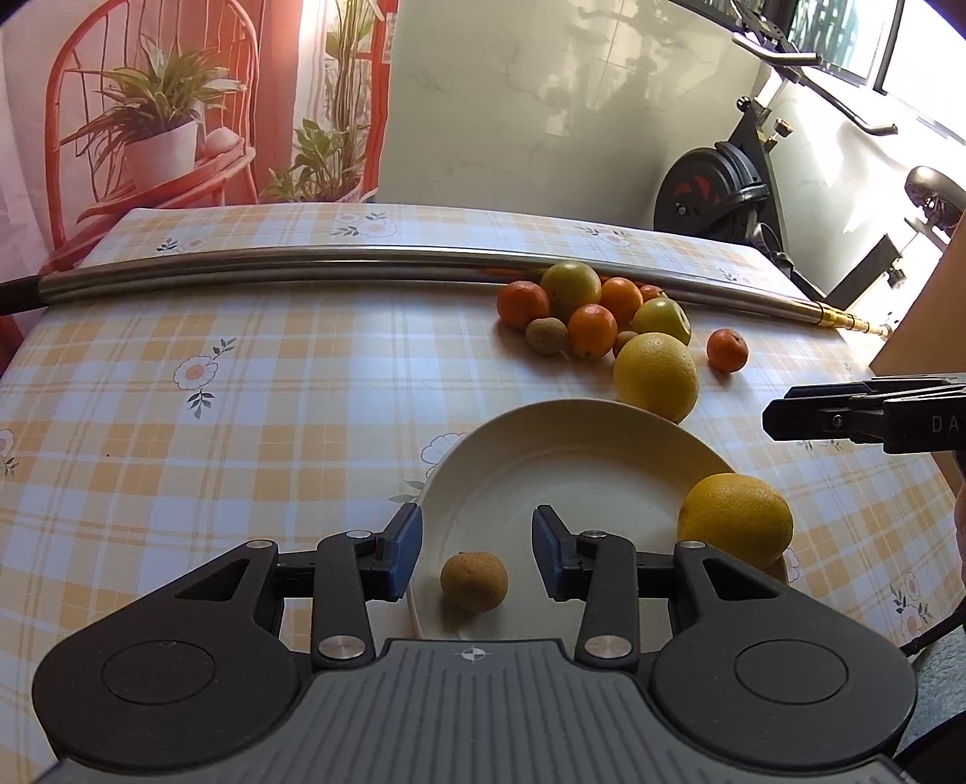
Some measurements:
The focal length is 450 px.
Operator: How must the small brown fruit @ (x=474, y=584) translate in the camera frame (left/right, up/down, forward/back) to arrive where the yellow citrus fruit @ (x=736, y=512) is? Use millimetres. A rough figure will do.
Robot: 123 mm right, 19 mm up and 17 mm forward
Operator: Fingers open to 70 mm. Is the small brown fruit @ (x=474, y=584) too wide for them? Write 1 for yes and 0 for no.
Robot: 0
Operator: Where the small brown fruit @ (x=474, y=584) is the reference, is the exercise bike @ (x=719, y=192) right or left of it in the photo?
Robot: right
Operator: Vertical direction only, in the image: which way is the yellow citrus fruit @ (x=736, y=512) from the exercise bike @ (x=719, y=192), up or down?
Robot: down
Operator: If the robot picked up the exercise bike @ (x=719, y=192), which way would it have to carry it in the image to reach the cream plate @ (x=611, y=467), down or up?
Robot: down
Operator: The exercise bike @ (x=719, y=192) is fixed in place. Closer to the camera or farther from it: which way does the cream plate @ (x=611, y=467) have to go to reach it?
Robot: farther
